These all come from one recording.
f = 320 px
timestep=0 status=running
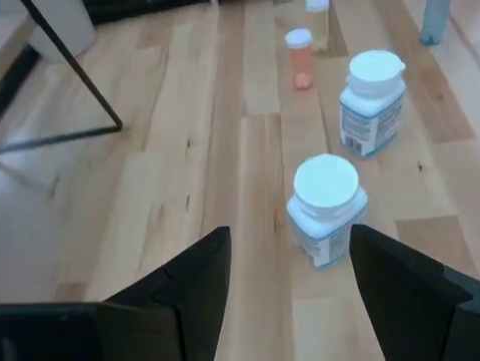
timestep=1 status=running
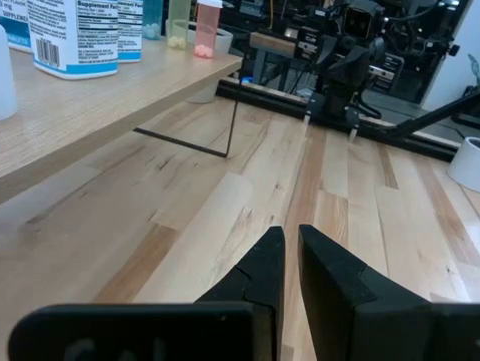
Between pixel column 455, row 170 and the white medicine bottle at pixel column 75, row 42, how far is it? approximately 65.9 cm
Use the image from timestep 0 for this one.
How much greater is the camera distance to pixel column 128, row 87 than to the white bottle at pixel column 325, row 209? approximately 27.1 cm
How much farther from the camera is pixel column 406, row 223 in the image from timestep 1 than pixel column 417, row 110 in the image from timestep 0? 12.1 cm
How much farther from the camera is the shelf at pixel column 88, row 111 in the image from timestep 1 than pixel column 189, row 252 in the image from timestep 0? 10.8 cm
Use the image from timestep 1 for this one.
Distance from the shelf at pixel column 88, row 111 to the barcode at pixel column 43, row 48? approximately 7.3 cm
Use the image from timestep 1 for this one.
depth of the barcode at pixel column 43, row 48 approximately 22.5 cm
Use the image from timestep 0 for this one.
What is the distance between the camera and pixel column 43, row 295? approximately 29.5 cm
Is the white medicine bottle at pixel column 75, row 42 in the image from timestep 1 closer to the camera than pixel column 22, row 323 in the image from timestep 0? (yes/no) no
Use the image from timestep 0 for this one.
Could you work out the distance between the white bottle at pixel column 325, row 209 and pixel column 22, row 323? approximately 16.8 cm
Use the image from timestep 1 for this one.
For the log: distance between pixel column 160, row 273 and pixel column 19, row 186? approximately 17.3 cm
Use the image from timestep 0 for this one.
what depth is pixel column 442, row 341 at approximately 5.8 cm
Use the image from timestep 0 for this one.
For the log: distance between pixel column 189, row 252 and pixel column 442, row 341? approximately 5.9 cm
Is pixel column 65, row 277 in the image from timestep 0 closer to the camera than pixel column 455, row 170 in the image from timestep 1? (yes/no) yes
